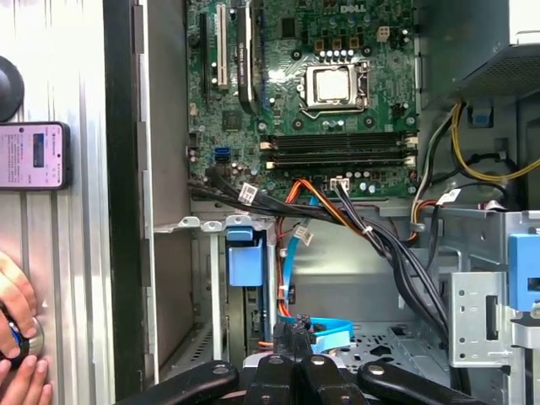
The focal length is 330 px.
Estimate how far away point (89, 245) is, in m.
0.40
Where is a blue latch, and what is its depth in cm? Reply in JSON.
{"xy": [524, 245], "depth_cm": 19.7}
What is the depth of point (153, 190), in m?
0.28
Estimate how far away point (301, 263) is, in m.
0.38
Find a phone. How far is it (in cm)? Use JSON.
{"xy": [35, 148], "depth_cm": 38.6}
